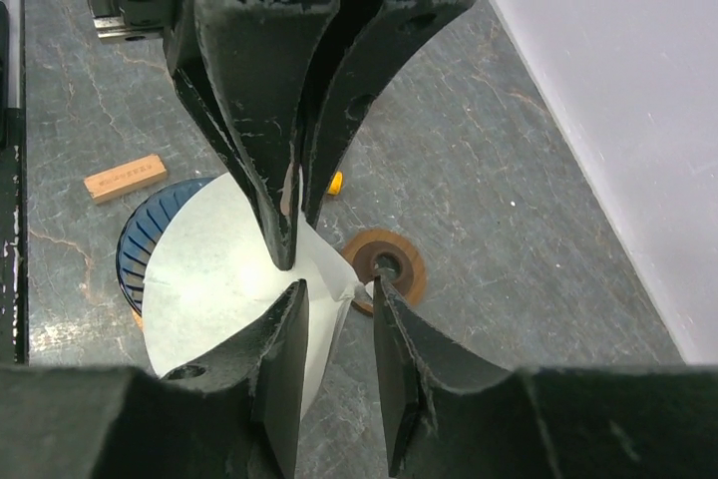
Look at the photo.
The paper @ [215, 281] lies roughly 66 millimetres from the fingertips.
